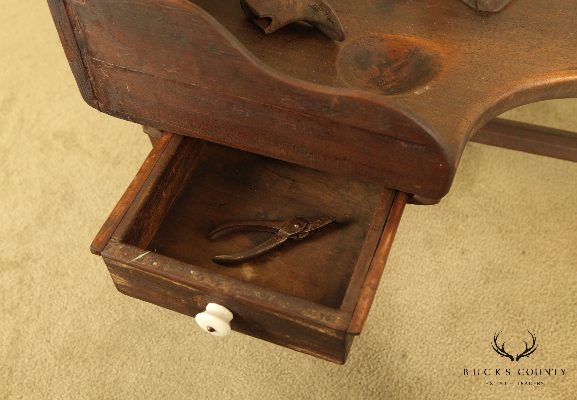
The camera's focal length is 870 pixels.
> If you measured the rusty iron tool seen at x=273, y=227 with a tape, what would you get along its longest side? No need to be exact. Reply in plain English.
In real life, the rusty iron tool seen at x=273, y=227 is about 142 mm long.
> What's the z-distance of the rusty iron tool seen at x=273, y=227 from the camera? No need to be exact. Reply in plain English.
In this image, the depth of the rusty iron tool seen at x=273, y=227 is roughly 971 mm.
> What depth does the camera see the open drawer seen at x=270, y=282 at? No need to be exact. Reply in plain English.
Measured from the camera, the open drawer seen at x=270, y=282 is 947 mm away.
